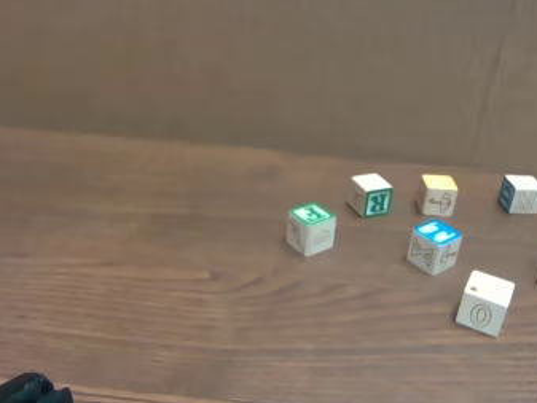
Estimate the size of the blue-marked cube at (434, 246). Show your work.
Physical size ≈ 4.2 cm
Edge pixels: (423, 269), (445, 224)
Apparent size = √((445 - 423)² + (269 - 224)²) = 50 px
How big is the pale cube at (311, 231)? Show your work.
Physical size ≈ 4.3 cm
Edge pixels: (311, 203), (311, 254)
Apparent size = 254 - 203 = 51 px
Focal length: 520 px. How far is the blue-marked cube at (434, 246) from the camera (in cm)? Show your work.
Distance = focal length · physical size / apparent size = 520 · 4.2 / 50 = 43.7 cm
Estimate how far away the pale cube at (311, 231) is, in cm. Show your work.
Distance = focal length · physical size / apparent size = 520 · 4.3 / 51 = 43.8 cm
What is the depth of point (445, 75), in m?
0.572
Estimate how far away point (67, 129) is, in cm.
65.8
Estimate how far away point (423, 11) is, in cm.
54.2
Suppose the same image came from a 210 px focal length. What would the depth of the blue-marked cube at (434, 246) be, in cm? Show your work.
Distance = focal length · physical size / apparent size = 210 · 4.2 / 50 = 17.6 cm
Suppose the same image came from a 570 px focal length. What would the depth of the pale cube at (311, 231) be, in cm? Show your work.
Distance = focal length · physical size / apparent size = 570 · 4.3 / 51 = 48.1 cm
